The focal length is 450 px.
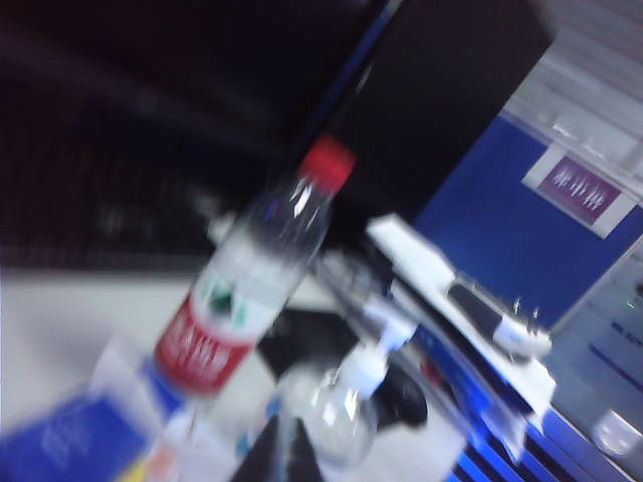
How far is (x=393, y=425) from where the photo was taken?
1.796 feet

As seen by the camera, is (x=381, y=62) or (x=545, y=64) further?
(x=545, y=64)

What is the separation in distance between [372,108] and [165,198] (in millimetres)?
341

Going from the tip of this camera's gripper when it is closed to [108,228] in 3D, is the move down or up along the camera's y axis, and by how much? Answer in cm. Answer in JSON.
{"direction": "up", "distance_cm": 5.1}

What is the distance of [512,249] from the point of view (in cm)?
88.6

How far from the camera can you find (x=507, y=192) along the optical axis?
0.90 meters

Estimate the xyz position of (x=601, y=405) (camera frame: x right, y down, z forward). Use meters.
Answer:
(0.504, 0.303, 0.852)

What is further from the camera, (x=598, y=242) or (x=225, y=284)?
(x=598, y=242)

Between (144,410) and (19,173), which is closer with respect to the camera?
(144,410)

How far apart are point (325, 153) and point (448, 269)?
66.0cm

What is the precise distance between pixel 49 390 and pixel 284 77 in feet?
1.42

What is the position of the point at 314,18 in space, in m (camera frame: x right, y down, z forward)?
(-0.018, -0.267, 0.546)

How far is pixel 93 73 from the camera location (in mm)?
389

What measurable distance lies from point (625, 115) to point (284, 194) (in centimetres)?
82.3

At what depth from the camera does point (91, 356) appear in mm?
346

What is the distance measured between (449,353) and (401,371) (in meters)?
0.12

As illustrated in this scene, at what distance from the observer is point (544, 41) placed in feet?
2.61

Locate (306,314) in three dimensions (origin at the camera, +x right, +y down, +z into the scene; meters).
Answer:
(-0.033, 0.103, 0.644)

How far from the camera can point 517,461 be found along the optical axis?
735 millimetres

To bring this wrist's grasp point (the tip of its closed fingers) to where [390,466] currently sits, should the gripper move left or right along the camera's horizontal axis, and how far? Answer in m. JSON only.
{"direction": "right", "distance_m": 0.072}

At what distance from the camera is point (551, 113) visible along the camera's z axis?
0.90 m

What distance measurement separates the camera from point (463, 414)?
682 mm

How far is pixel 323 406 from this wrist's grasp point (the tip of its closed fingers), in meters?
0.24

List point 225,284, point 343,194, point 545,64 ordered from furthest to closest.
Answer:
point 545,64 > point 343,194 > point 225,284

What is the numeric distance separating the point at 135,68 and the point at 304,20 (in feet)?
0.70

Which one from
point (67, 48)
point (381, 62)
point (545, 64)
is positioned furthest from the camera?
point (545, 64)

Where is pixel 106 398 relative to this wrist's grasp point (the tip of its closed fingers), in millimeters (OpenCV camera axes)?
(-104, 41, 138)
